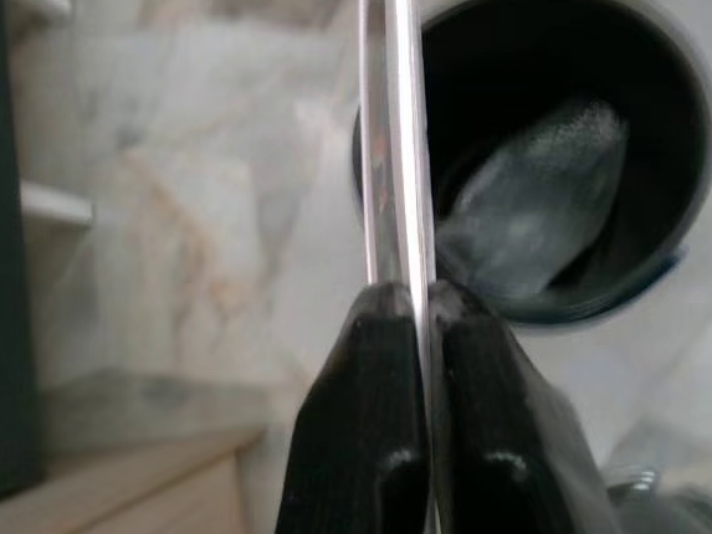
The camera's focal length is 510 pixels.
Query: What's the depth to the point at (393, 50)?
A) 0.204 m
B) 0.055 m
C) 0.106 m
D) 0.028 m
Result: C
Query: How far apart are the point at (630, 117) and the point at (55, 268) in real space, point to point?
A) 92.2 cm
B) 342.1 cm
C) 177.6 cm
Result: A
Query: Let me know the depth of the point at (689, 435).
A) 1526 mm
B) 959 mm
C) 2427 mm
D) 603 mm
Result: D
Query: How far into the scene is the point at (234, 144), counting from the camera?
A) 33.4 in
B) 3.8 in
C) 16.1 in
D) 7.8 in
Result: A
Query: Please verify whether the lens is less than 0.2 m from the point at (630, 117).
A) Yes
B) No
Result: B
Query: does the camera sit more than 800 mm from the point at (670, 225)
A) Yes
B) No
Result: B
